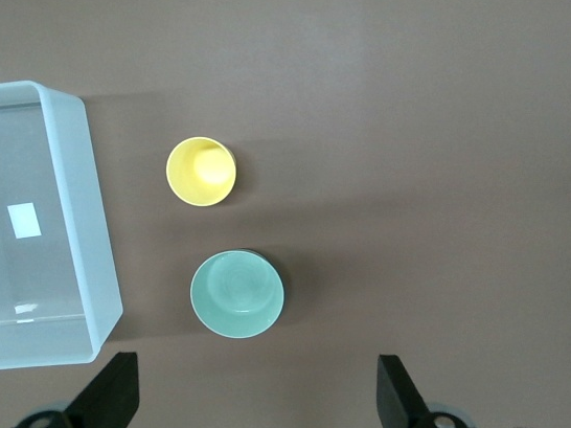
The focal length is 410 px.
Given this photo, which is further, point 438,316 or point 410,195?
point 438,316

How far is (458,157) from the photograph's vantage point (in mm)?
521

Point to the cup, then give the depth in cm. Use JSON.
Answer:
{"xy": [199, 172], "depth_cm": 52.6}

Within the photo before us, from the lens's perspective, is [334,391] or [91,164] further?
[334,391]

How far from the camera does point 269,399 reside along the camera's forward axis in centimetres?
60.3

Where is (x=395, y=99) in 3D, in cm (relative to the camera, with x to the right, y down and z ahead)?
(13.9, -14.3, 50.6)

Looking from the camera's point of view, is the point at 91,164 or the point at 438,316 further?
the point at 438,316

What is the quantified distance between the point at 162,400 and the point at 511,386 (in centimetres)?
51.7

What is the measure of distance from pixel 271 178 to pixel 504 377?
447 millimetres

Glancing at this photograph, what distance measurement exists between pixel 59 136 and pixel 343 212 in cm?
34.9

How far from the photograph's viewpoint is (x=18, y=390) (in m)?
0.604

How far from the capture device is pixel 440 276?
558 millimetres

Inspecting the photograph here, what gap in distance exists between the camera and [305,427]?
613 millimetres

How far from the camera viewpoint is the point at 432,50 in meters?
0.492

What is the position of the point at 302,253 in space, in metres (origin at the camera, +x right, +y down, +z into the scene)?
(0.023, 0.054, 0.553)

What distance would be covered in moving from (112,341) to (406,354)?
0.424 m

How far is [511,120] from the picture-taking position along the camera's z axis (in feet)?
1.673

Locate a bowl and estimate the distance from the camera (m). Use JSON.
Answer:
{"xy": [237, 295], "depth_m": 0.567}

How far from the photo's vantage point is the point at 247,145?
52.1cm
